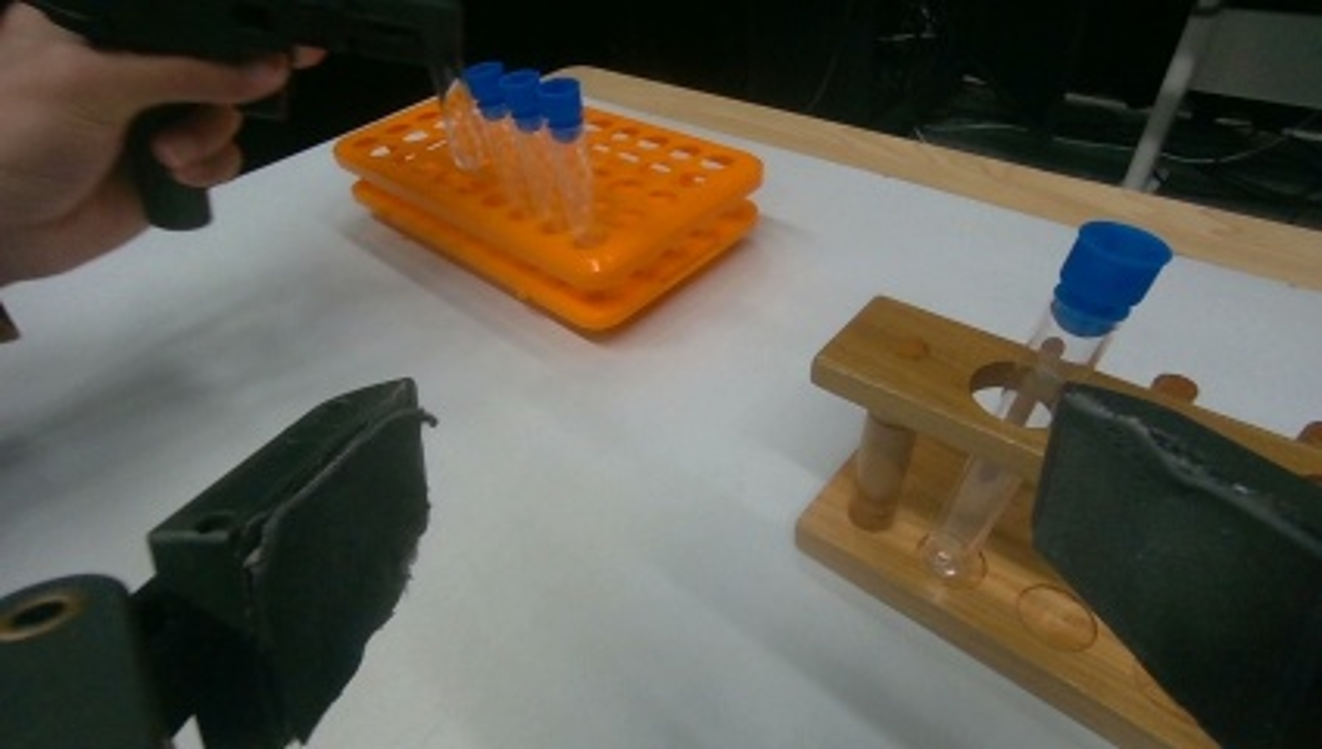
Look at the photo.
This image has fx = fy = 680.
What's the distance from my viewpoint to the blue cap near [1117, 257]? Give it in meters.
Approx. 0.13 m.
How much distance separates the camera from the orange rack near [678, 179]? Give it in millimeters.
Approx. 336 mm.
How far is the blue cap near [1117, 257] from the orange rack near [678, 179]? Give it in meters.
Approx. 0.24 m.
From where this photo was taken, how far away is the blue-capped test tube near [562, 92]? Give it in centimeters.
Approx. 25 cm.
